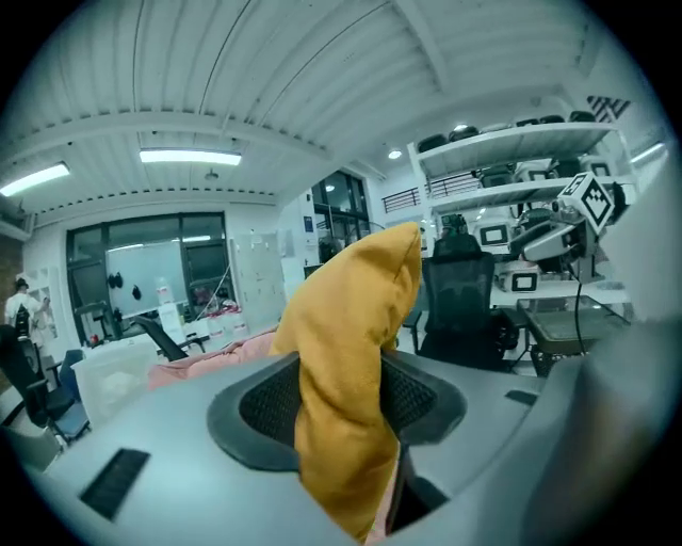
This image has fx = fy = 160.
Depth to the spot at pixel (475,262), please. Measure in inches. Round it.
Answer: 35 inches.
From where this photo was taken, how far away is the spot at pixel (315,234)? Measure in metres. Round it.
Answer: 4.26 metres.
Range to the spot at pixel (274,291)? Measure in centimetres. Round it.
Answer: 295 centimetres.
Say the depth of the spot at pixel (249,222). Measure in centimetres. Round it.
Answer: 302 centimetres.
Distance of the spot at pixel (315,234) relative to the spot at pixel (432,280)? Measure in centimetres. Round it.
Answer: 363 centimetres.
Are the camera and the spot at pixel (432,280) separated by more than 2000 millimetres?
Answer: No.
